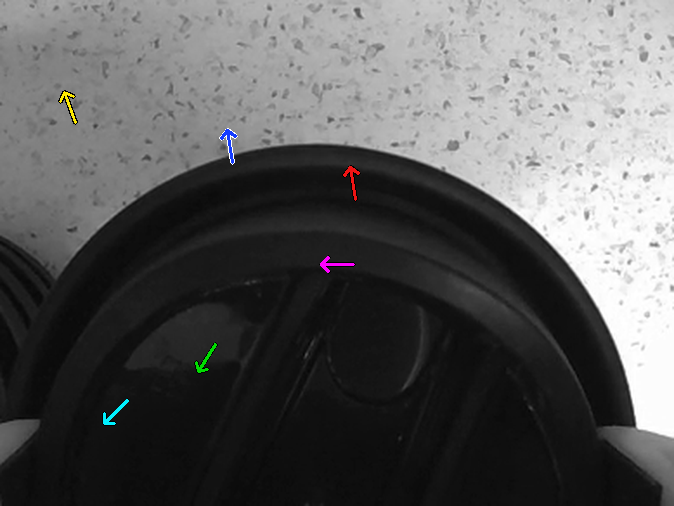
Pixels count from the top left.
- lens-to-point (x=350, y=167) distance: 9.0 centimetres
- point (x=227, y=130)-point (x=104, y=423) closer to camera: Point (x=104, y=423)
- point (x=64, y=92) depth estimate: 19.6 centimetres
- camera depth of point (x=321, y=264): 7.9 centimetres
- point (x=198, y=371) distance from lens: 8.5 centimetres
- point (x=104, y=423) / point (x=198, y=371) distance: 1.3 centimetres
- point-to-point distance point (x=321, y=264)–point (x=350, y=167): 1.7 centimetres
